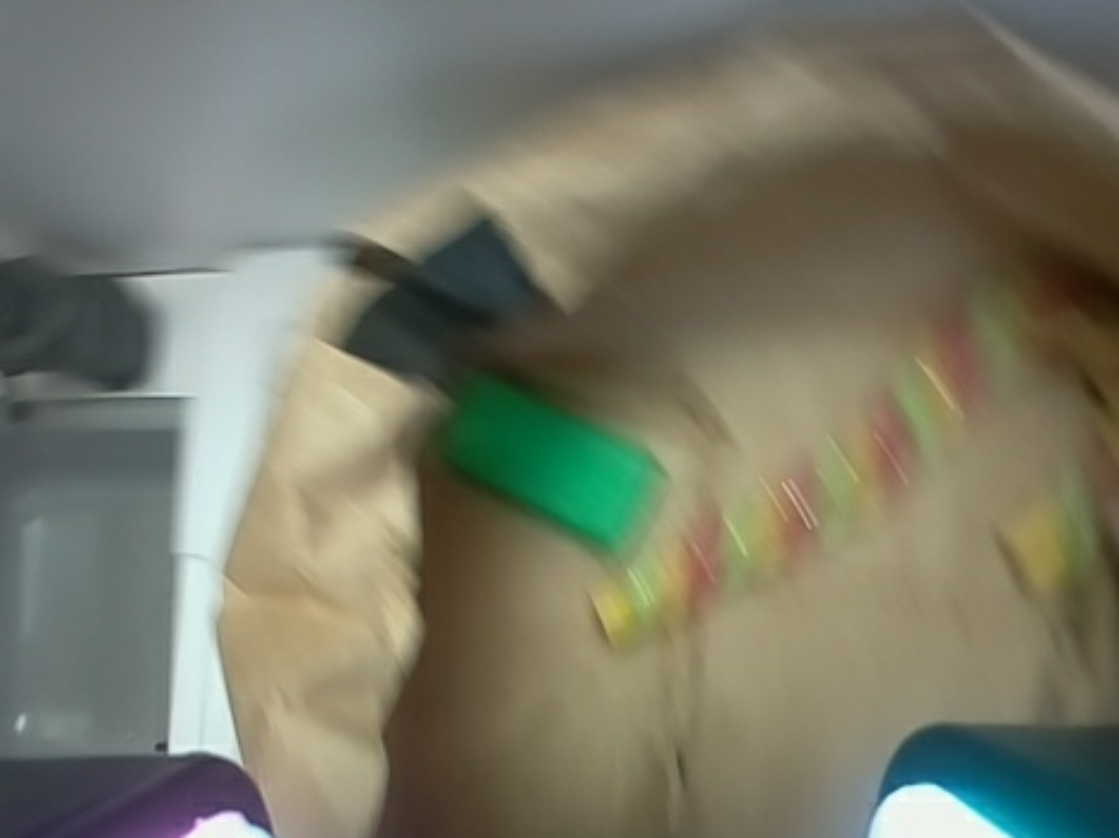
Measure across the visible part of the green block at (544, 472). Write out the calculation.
Actual size ~ 3.0 cm
Edge pixels: (527, 508), (573, 415)
Apparent size = sqrt((573 - 527)**2 + (508 - 415)**2) = 104 px
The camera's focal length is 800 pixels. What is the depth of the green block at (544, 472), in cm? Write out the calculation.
Depth = focal length * actual size / apparent size = 800 * 3.0 / 104 = 23.1 cm
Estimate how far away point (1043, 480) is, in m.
0.221
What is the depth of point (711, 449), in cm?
23.7
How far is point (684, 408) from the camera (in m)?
0.239
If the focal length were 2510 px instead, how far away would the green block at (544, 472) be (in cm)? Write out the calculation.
Depth = focal length * actual size / apparent size = 2510 * 3.0 / 104 = 72.4 cm
